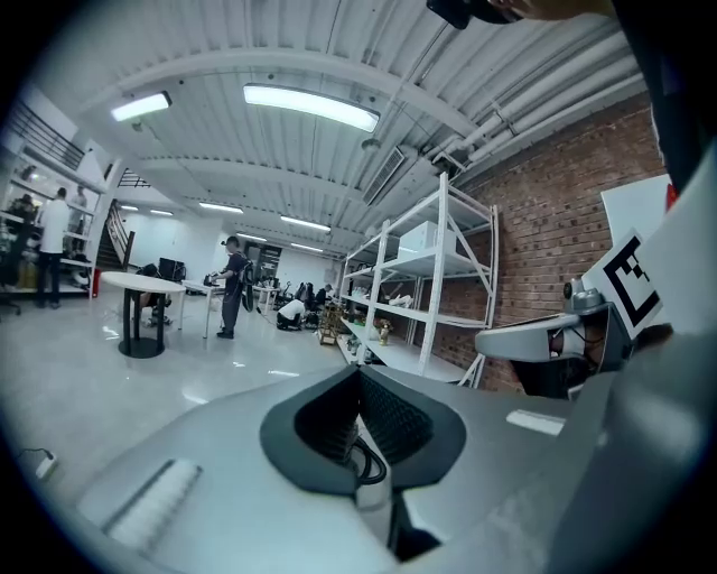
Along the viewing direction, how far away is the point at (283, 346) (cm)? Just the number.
252.7
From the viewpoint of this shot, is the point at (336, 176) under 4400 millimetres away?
Yes.
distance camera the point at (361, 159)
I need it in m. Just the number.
2.046
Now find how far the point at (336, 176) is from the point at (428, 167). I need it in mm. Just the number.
1554
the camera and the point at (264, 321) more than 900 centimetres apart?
No.
